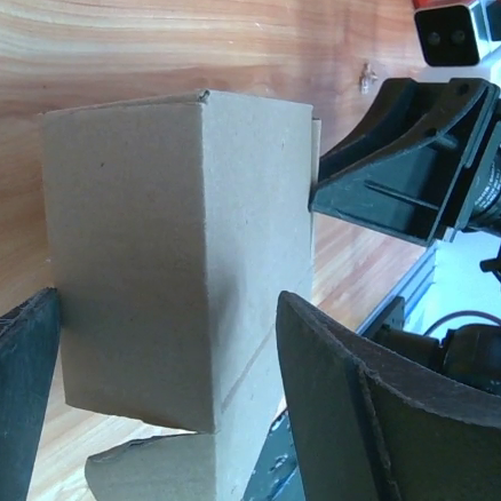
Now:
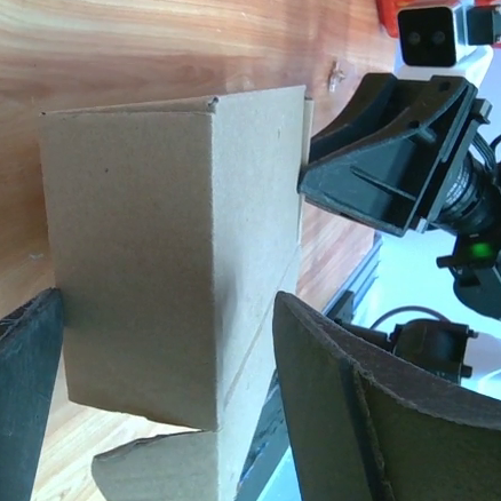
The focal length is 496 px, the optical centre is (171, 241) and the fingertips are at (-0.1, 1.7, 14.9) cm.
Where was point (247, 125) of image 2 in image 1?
[244, 126]
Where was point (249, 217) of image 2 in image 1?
[250, 220]
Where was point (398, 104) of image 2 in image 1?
[419, 110]
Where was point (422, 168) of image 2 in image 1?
[444, 176]
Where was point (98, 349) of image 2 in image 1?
[95, 349]
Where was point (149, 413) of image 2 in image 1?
[145, 415]
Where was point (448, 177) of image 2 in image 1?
[476, 183]
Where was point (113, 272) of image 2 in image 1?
[109, 268]
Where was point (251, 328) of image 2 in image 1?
[255, 336]
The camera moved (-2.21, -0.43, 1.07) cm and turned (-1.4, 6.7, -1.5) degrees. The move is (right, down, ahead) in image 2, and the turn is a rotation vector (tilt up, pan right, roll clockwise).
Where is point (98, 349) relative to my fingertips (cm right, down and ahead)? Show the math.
In image 1: (95, 349)
Lens distortion: small
With the camera's turn undone = (95, 349) rotated by (1.4, -6.7, 1.5) degrees = (32, 336)
Parallax in x = 32 - 98 = -66 px
Pixels from centre = 32 - 171 = -139 px
Depth = (focal length * move right - pixels from centre * move ahead) / parallax = (496 * (-2.21) - (-139) * 1.07) / (-66) = (-1096.16 - (-148.73)) / (-66) = -947.43 / (-66) = 14.4 cm
Right of the camera = (x - centre x) * depth / focal length = (98 - 171) * 14.4 / 496 = -2.1 cm
Down from the camera = (y - centre y) * depth / focal length = (349 - 241) * 14.4 / 496 = 3.1 cm
From the fingertips = (right, down, depth) - fingertips = (-2.1, 3.1, 14.4) - (-0.1, 1.7, 14.9) = (-2.0, 1.4, -0.5) cm
Would closing now pinch that exact spot? yes
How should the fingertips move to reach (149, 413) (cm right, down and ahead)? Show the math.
In image 1: (145, 415)
Lens distortion: small
With the camera's turn undone = (145, 415) rotated by (1.4, -6.7, 1.5) degrees = (82, 402)
Parallax in x = 82 - 149 = -67 px
Pixels from centre = 82 - 171 = -89 px
Depth = (focal length * move right - pixels from centre * move ahead) / parallax = (496 * (-2.21) - (-89) * 1.07) / (-67) = (-1096.16 - (-95.23)) / (-67) = -1000.93 / (-67) = 14.9 cm
Right of the camera = (x - centre x) * depth / focal length = (149 - 171) * 14.9 / 496 = -0.7 cm
Down from the camera = (y - centre y) * depth / focal length = (413 - 241) * 14.9 / 496 = 5.2 cm
From the fingertips = (right, down, depth) - fingertips = (-0.7, 5.2, 14.9) - (-0.1, 1.7, 14.9) = (-0.6, 3.5, 0.0) cm
Would closing now pinch that exact spot? no
